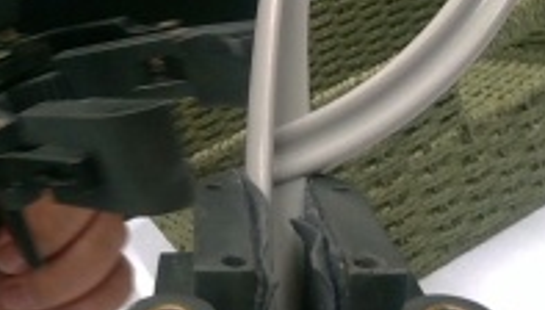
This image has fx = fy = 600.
### Tell me which of the surface at <67, 137> and the surface at <294, 303> is more distant from the lens.
Of the surface at <67, 137> and the surface at <294, 303>, the one farther from the camera is the surface at <67, 137>.

### Is the surface at <455, 137> or the surface at <383, 120> the nearer one?
Comparing the surface at <455, 137> and the surface at <383, 120>, the smaller distance from the camera belongs to the surface at <383, 120>.

### How far is the surface at <468, 26> beyond the surface at <255, 278> as seen from the camera, in centimetres?
Compared with the surface at <255, 278>, the surface at <468, 26> is farther from the lens by 2.1 cm.

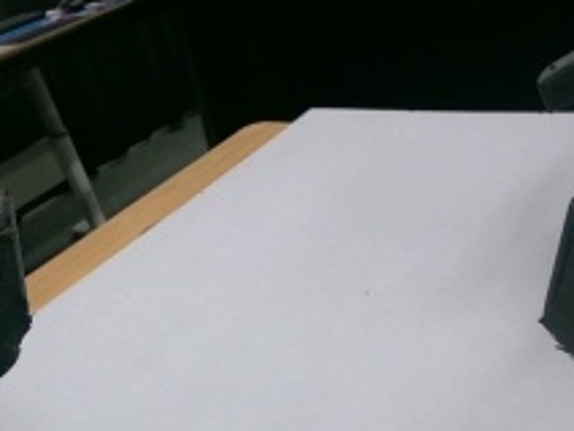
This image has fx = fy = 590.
### Tell me which of the surface at <483, 305> and the surface at <489, 4> is more distant from the lens.
Of the surface at <483, 305> and the surface at <489, 4>, the one farther from the camera is the surface at <489, 4>.

### Is the surface at <106, 157> or the surface at <464, 68> the nearer one?
Comparing the surface at <106, 157> and the surface at <464, 68>, the smaller distance from the camera belongs to the surface at <464, 68>.

### How far is the surface at <270, 84> beyond the surface at <478, 44> as seen from the camera, in centimetres?
Compared with the surface at <478, 44>, the surface at <270, 84> is farther from the lens by 40.1 cm.

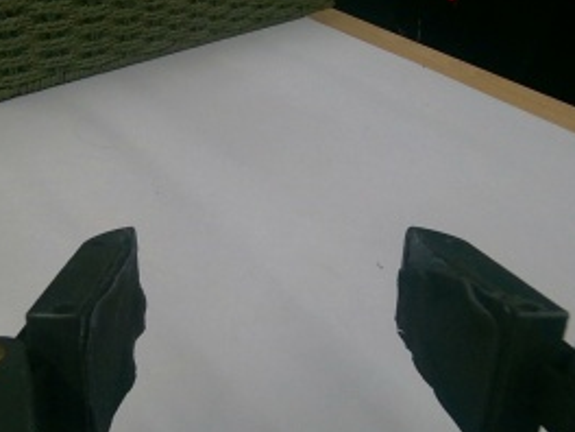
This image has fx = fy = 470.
### Tell me which of the surface at <105, 389> and the basket seen at <94, 25> is more distant from the lens.
Of the surface at <105, 389> and the basket seen at <94, 25>, the one farther from the camera is the basket seen at <94, 25>.

### Is the surface at <491, 358> or the surface at <412, 197> the nearer one?
Comparing the surface at <491, 358> and the surface at <412, 197>, the smaller distance from the camera belongs to the surface at <491, 358>.

### How far is the surface at <312, 214> beyond the surface at <253, 278> as seen from the camera, in centimetres?
Compared with the surface at <253, 278>, the surface at <312, 214> is farther from the lens by 4.0 cm.

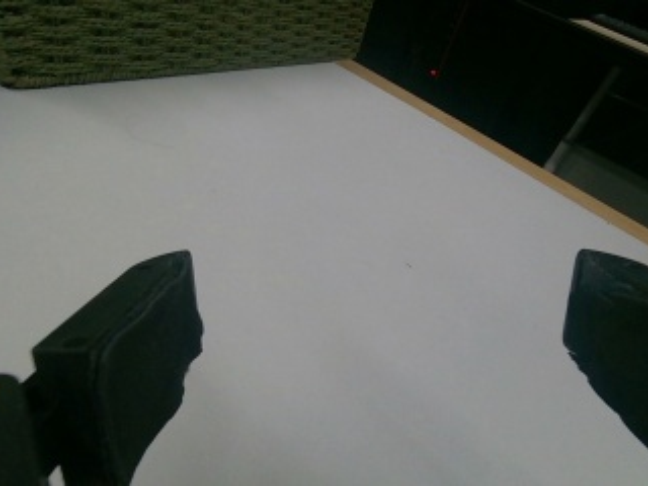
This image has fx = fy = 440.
### Tell me which of the surface at <268, 254> and the basket seen at <148, 39> is more distant from the lens.
Of the surface at <268, 254> and the basket seen at <148, 39>, the one farther from the camera is the basket seen at <148, 39>.

### Is the surface at <39, 227> or the surface at <446, 268> the nearer one?
Comparing the surface at <39, 227> and the surface at <446, 268>, the smaller distance from the camera belongs to the surface at <39, 227>.

### How far is the surface at <114, 163> beyond the surface at <73, 225> as seen from the camera, in centimetres?
Compared with the surface at <73, 225>, the surface at <114, 163> is farther from the lens by 4.3 cm.

